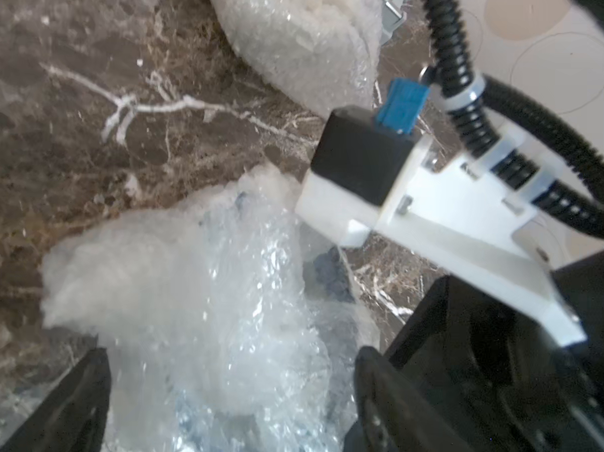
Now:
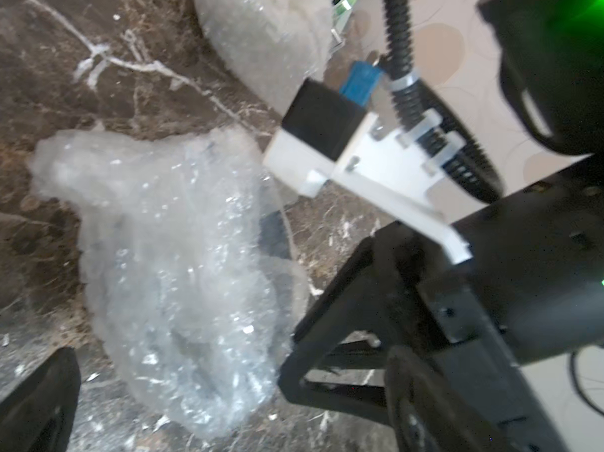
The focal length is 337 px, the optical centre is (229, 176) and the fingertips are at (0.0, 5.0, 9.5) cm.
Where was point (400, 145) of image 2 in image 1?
[469, 175]
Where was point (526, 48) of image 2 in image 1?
out of view
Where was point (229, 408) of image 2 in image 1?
out of view
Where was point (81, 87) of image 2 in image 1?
[110, 144]
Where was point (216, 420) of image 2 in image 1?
out of view
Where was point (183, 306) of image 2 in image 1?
[217, 387]
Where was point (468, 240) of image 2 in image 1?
[579, 312]
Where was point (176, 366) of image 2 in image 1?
out of view
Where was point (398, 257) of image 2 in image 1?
[478, 322]
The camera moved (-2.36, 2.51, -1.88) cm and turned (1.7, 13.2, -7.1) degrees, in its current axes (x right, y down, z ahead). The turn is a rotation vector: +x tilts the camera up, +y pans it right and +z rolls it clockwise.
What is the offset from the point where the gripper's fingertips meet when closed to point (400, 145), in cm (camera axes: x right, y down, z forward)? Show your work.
Same point in image 1: (469, 175)
Lens distortion: small
Without the rotation = (469, 175) rotated by (-1.7, -13.2, 7.1) degrees = (365, 206)
Shift in y = 206 − 145 = 61 px
Pixels from centre = 206 − 176 = 30 px
Depth = (focal length × move down − pixels from centre × move ahead) ÷ shift = (337 × 2.51 − 30 × (-1.88)) ÷ 61 = (845.87 − (-56.4)) ÷ 61 = 902.27 ÷ 61 = 14.8 cm
Right of the camera = (x − centre x) × depth ÷ focal length = (400 − 229) × 14.8 ÷ 337 = 7.5 cm
Down from the camera = (y − centre y) × depth ÷ focal length = (145 − 176) × 14.8 ÷ 337 = -1.4 cm
From the fingertips = (right, down, depth) − fingertips = (7.5, -1.4, 14.8) − (0.0, 5.0, 9.5) = (7.5, -6.4, 5.3) cm
Between the fingers? no
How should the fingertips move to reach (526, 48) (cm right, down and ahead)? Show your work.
Same point in image 1: out of view, so can't triangulate
Depth ≈ 11.3 cm
Right of the camera ≈ 10.0 cm
Down from the camera ≈ -4.0 cm
From the fingertips = (right, down, depth) − fingertips = (10.0, -4.0, 11.3) − (0.0, 5.0, 9.5) = (10.0, -9.0, 1.8) cm
Between the fingers? no
